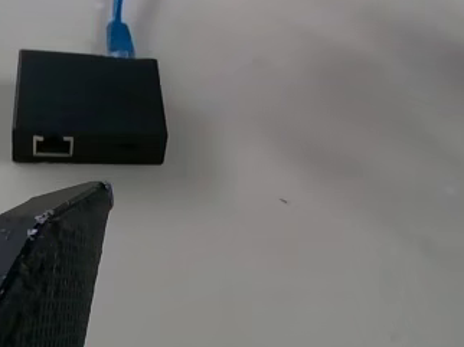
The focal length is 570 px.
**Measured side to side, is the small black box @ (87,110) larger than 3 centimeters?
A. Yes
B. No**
A

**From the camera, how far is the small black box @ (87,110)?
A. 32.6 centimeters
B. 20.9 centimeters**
B

